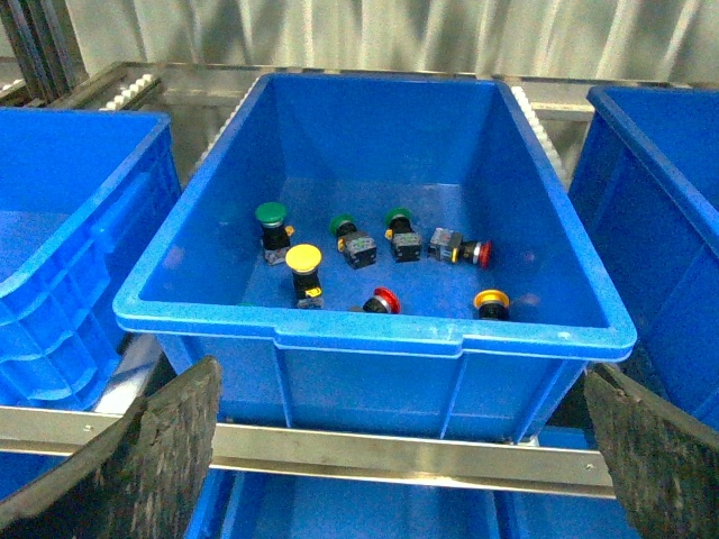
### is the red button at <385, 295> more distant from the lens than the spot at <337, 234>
no

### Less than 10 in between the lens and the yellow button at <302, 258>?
no

